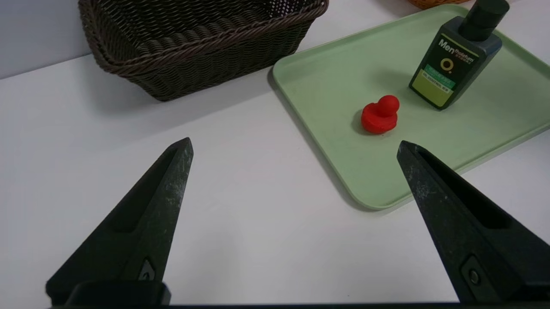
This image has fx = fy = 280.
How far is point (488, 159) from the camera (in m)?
0.339
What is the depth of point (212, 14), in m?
0.467
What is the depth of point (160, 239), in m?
0.084
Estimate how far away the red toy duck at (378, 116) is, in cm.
33.6
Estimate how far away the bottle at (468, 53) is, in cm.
31.3
